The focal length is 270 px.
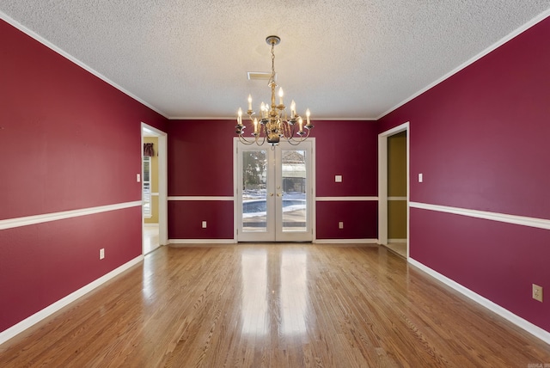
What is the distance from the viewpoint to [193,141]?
5293mm

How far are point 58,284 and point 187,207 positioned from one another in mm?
2797

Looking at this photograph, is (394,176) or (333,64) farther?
(394,176)

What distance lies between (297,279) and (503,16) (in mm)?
3140

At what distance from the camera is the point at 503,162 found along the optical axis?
2.48 metres

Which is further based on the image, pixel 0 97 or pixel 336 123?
pixel 336 123

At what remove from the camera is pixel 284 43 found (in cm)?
247

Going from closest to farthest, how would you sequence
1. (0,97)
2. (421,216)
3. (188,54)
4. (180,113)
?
1. (0,97)
2. (188,54)
3. (421,216)
4. (180,113)

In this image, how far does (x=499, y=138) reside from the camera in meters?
2.52

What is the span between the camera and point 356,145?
5383mm

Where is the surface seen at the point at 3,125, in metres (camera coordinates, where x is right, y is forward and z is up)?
(-2.09, 2.09, 0.45)

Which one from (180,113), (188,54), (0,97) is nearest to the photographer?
(0,97)

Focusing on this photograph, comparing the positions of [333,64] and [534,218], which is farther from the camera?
[333,64]

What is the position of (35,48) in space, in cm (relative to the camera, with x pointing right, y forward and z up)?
(-208, 236, 118)

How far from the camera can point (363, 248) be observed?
4988mm

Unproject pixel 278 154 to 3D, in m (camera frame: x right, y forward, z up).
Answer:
(0.06, 5.35, 0.58)

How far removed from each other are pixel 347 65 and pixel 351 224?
332cm

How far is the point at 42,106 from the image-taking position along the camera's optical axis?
243 centimetres

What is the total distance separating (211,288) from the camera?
305cm

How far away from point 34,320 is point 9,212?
0.95 meters

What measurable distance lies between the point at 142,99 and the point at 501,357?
492cm

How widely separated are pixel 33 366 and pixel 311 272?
9.04 ft

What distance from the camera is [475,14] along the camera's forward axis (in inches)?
81.2
